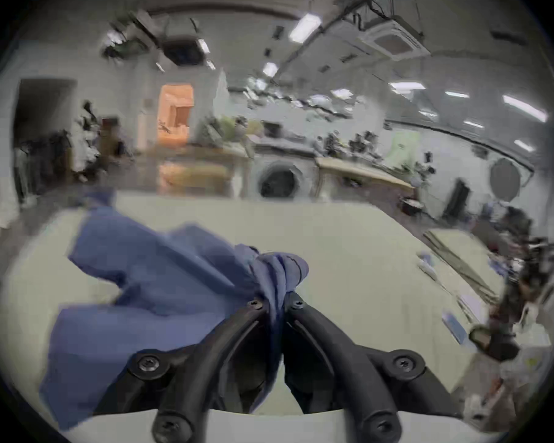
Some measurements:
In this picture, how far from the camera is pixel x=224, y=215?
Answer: Roughly 0.72 m
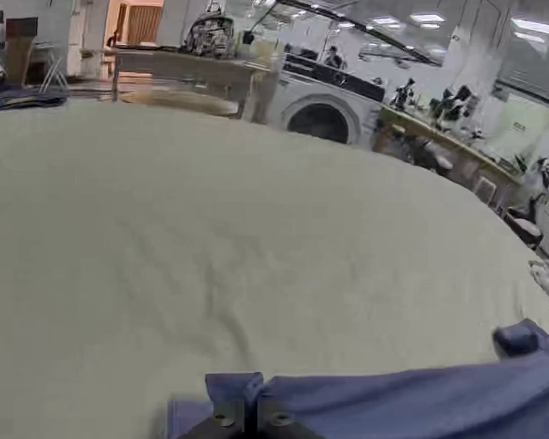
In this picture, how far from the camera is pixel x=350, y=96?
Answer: Roughly 1.47 m
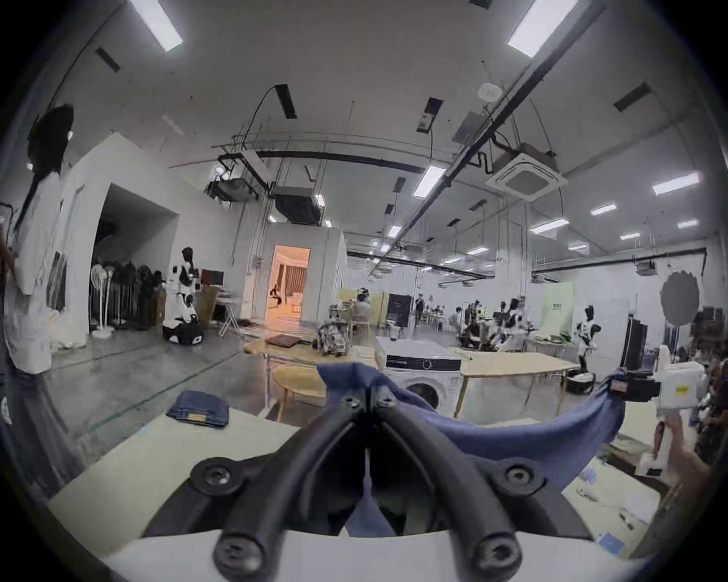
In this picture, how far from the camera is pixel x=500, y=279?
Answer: Roughly 6.06 m
